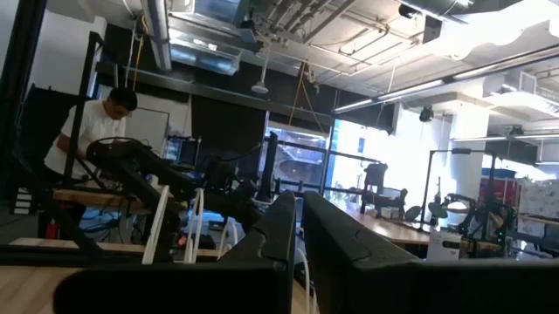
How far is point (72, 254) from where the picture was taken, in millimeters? 644 millimeters
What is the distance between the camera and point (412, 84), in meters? 4.600 meters
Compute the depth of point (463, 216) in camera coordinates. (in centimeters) 309.1 centimeters
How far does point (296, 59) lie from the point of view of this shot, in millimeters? 4777 millimeters
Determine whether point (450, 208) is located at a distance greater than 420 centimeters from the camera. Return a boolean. False
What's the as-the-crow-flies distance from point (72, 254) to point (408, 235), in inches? 107.8 inches
